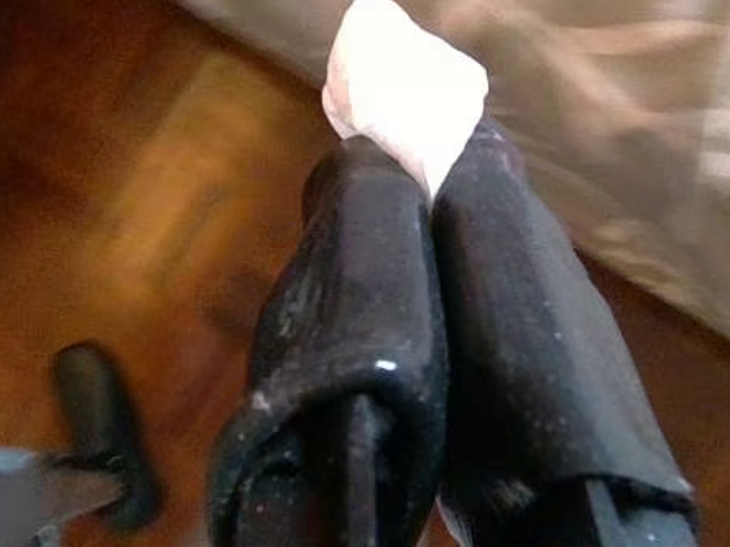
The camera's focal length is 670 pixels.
Please estimate how far the point at <599, 165> lies from the point at <553, 45>. (Unit: inches) Digits only.
2.5
Who is nearer to the camera, the point at <189, 286> or the point at <701, 22>?
point at <701, 22>
what is distance of the point at <607, 188> to the camera
(Unit: inches) Digits only.
11.8
Find the distance between the point at <683, 87> and the camera. (Unit: inches) Digits only.
9.1
